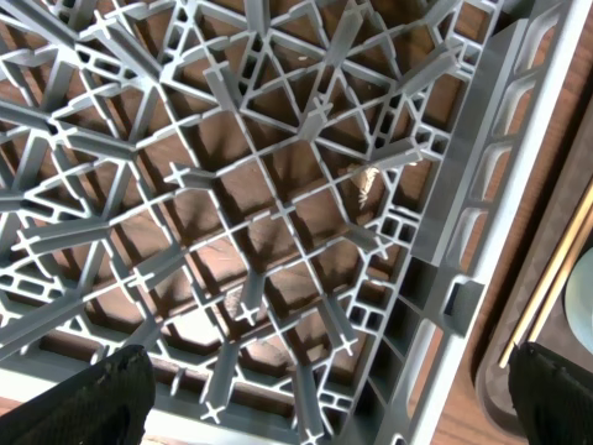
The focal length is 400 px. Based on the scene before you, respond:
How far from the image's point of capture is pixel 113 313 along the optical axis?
294mm

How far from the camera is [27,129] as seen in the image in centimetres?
27.4

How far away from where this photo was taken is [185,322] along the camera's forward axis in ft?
0.98

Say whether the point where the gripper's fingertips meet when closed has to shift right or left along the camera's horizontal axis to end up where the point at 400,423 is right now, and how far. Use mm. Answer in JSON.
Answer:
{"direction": "right", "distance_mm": 54}

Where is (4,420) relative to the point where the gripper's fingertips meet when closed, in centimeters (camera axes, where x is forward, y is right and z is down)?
(-3.2, -5.1, -0.4)

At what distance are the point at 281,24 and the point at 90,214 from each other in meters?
0.18

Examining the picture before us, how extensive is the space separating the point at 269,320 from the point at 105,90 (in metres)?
0.19

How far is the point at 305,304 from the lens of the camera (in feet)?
0.99

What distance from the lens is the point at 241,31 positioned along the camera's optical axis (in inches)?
10.93

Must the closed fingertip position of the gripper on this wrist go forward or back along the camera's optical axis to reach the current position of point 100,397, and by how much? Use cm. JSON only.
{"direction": "back", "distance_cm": 1.8}

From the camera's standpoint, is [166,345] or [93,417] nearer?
[93,417]

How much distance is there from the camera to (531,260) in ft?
0.98

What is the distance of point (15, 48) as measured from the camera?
0.901 ft

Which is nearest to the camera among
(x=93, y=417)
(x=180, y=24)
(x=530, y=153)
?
(x=93, y=417)

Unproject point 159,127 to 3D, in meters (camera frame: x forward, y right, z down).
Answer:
(0.282, -0.092, -0.064)

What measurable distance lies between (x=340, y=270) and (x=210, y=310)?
9.8cm

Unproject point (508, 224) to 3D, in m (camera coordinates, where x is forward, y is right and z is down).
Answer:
(0.201, 0.111, 0.001)

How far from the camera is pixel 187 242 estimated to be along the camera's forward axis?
0.29m

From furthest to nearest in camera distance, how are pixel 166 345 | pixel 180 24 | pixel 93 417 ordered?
pixel 166 345 → pixel 180 24 → pixel 93 417

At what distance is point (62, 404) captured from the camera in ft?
0.22

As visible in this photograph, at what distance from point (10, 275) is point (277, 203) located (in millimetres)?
179

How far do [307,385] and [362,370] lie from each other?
0.181 feet

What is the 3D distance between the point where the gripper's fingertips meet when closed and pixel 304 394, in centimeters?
17.2

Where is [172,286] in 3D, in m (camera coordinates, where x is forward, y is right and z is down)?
(0.295, -0.088, 0.046)

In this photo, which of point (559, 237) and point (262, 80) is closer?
point (262, 80)

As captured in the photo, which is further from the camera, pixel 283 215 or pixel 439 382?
pixel 283 215

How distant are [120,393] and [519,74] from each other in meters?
0.25
